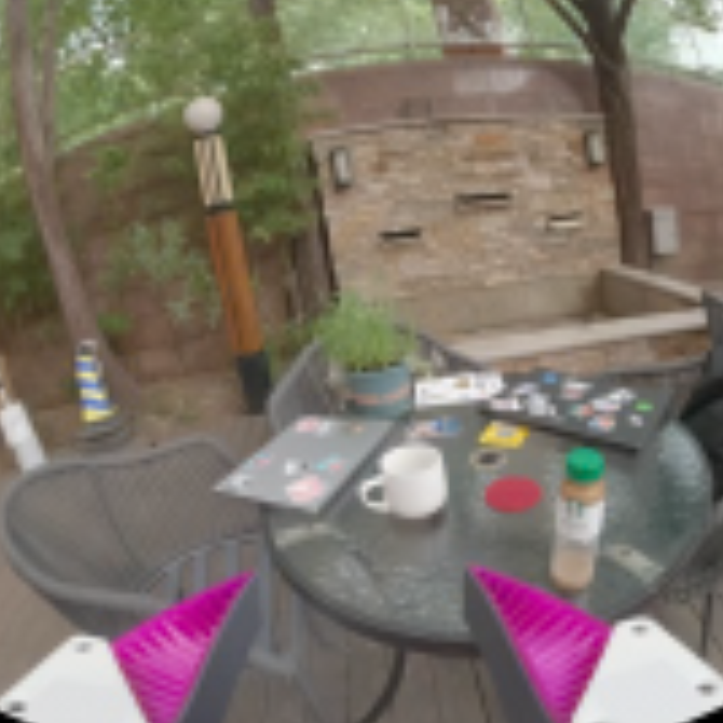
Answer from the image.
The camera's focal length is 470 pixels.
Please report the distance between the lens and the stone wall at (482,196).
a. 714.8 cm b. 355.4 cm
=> b. 355.4 cm
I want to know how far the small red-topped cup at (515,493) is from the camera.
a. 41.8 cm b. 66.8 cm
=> b. 66.8 cm
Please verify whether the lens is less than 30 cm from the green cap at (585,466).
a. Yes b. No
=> b. No
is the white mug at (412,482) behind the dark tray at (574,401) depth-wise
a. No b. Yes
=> a. No
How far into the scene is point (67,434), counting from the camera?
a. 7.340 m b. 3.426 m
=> b. 3.426 m
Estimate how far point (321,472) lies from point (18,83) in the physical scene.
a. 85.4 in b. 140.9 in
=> b. 140.9 in
